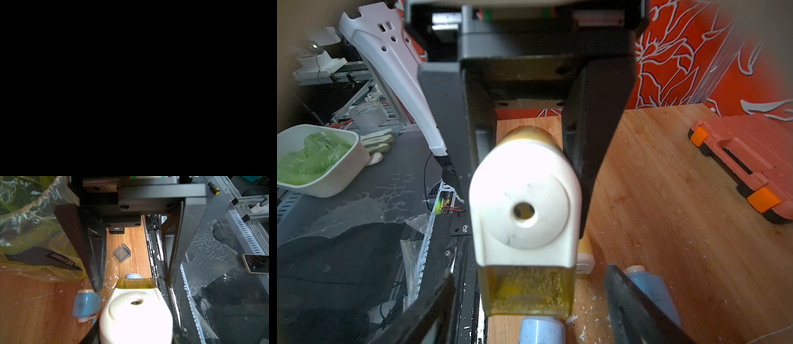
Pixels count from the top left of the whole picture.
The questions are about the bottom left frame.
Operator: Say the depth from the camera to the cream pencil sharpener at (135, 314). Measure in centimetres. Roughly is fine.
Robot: 6
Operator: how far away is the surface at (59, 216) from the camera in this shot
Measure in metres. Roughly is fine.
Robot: 0.07
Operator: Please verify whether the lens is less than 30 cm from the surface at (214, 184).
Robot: no
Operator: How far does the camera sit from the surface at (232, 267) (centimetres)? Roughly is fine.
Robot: 39
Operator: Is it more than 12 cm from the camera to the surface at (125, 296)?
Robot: no
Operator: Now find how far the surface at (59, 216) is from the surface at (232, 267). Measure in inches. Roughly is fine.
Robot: 22
